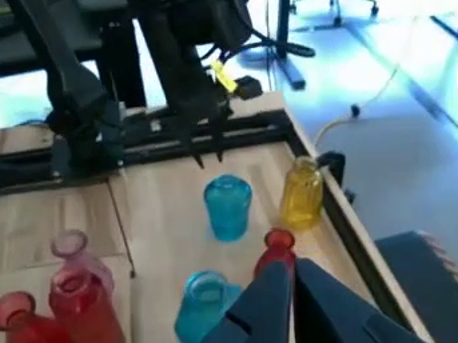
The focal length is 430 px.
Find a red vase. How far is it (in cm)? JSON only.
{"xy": [82, 298], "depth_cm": 39.9}
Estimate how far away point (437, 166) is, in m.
2.124
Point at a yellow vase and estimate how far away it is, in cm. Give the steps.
Location: (301, 204)
Opposite edges: (283, 193), (322, 193)
Apparent size = 322 - 283 = 39 px
Actual size ~ 5.7 cm
Depth = focal length * actual size / apparent size = 430 * 5.7 / 39 = 62.8 cm
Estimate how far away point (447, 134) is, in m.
2.311
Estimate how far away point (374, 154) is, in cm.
219.6
